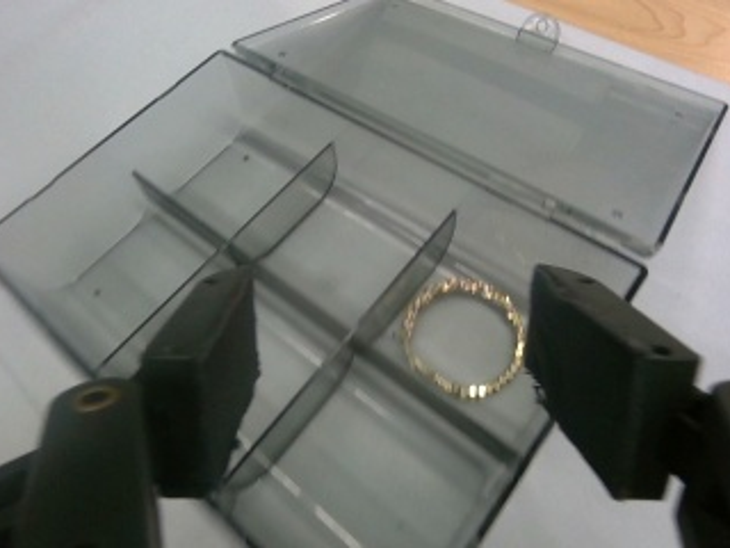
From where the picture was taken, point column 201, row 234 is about twenty centimetres away.
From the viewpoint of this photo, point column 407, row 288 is eighteen centimetres away.
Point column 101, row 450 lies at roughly six centimetres from the camera.
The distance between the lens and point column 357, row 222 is twenty-one centimetres.
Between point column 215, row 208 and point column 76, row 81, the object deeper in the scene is point column 76, row 81.
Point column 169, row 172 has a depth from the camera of twenty-two centimetres.
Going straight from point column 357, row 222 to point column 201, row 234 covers six centimetres.
